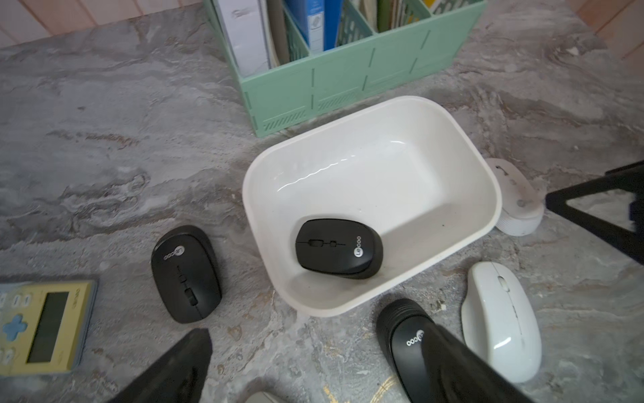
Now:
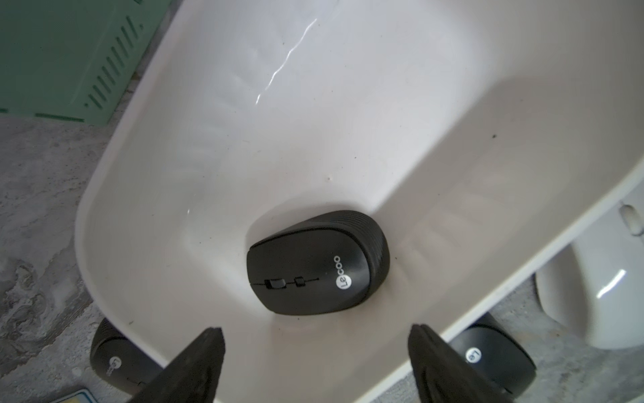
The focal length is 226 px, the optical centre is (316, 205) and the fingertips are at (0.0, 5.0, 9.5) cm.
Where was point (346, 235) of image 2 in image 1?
[367, 229]
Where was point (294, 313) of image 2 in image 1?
[316, 269]
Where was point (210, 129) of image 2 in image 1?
[315, 161]
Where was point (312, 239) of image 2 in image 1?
[348, 224]
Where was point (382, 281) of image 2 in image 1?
[377, 269]
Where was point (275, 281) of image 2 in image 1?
[317, 241]
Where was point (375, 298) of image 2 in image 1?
[367, 280]
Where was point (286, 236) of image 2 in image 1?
[333, 220]
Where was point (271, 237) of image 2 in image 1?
[324, 218]
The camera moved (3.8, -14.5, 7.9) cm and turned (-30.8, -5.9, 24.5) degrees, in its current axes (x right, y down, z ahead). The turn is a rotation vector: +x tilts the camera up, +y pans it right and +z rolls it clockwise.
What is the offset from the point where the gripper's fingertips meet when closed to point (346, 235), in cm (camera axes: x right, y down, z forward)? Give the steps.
In image 1: (367, 229)
Lens distortion: small
Without the rotation = (367, 229) rotated by (30.8, 5.9, -24.5) degrees = (377, 69)
Disparity in y = 69 - 235 = -166 px
Pixels from centre = 69 - 205 = -136 px
Depth = (focal length · move down - pixels from centre · move ahead) / disparity = (226 · (-14.5) - (-136) · 7.9) / (-166) = (-3277 - (-1074.4)) / (-166) = -2202.6 / (-166) = 13.3 cm
Right of the camera ≈ 1.8 cm
Down from the camera ≈ 1.6 cm
From the fingertips = (right, down, depth) - fingertips = (1.8, 1.6, 13.3) - (0.0, 5.0, 9.5) = (1.8, -3.4, 3.8) cm
Between the fingers? no
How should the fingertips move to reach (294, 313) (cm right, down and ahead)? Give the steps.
In image 1: (316, 269)
Lens distortion: small
Without the rotation = (316, 269) rotated by (30.8, 5.9, -24.5) degrees = (340, 137)
Disparity in y = 137 - 313 = -176 px
Pixels from centre = 137 - 205 = -68 px
Depth = (focal length · move down - pixels from centre · move ahead) / disparity = (226 · (-14.5) - (-68) · 7.9) / (-176) = (-3277 - (-537.2)) / (-176) = -2739.8 / (-176) = 15.6 cm
Right of the camera ≈ -1.5 cm
Down from the camera ≈ 6.9 cm
From the fingertips = (right, down, depth) - fingertips = (-1.5, 6.9, 15.6) - (0.0, 5.0, 9.5) = (-1.5, 1.9, 6.1) cm
Between the fingers? no
